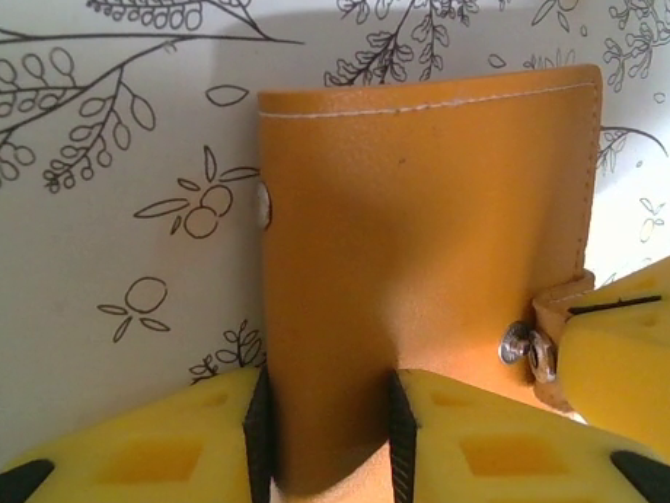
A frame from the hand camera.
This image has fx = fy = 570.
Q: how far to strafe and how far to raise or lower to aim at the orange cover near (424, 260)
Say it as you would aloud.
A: right one centimetre, up two centimetres
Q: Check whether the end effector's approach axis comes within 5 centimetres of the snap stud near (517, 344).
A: yes
